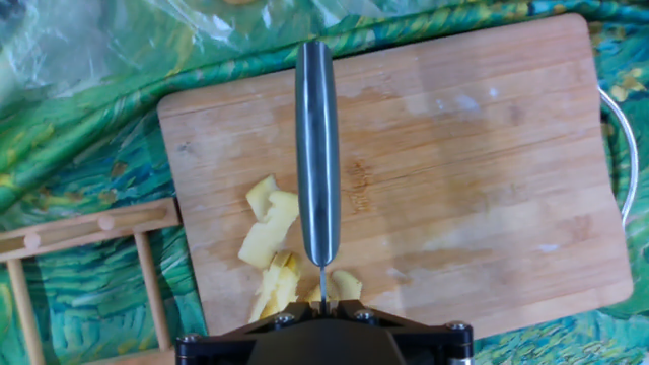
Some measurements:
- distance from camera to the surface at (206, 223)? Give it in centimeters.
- 33.8 cm
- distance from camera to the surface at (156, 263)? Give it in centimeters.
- 34.9 cm
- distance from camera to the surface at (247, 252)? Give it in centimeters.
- 33.6 cm
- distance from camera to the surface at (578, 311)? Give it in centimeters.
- 35.7 cm
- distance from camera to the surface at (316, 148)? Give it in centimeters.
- 15.9 cm
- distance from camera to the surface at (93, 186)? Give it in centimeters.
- 34.8 cm
